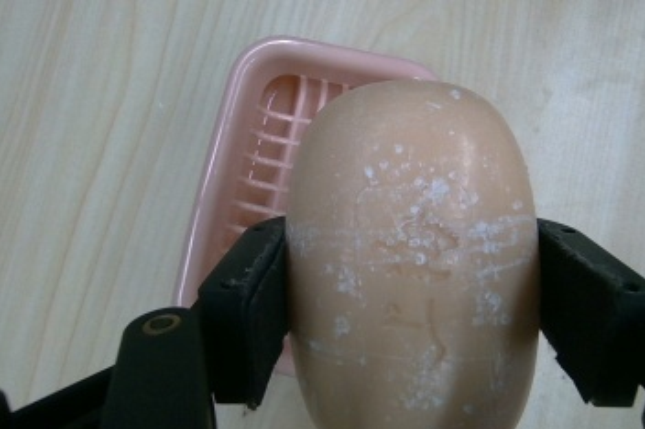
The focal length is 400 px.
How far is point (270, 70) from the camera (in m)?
0.155
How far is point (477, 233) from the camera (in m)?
0.073
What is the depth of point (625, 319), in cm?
6.6
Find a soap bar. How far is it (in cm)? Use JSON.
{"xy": [413, 237], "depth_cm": 7.2}
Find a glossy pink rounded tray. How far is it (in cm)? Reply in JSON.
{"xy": [292, 74], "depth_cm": 16.0}
